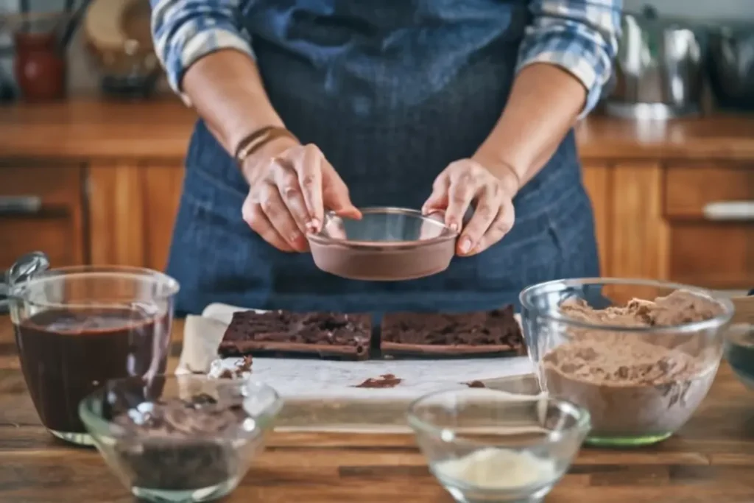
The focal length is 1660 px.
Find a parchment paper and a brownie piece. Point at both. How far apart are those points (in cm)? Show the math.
Parchment paper: at (339, 379), depth ≈ 171.6 cm
Brownie piece: at (297, 335), depth ≈ 179.9 cm
Difference in the image plane ≈ 6.2 cm
Depth difference = 179.9 - 171.6 = 8.3 cm
Total distance = √(difference in the image plane² + depth difference²) = √(6.2² + 8.3²) = 10.4 cm
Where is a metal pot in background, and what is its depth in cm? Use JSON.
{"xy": [657, 68], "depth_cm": 326.1}
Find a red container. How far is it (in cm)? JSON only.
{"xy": [39, 67], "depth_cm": 345.7}
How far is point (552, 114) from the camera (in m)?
2.12
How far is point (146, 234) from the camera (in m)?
3.11
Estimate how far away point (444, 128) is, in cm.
223.2
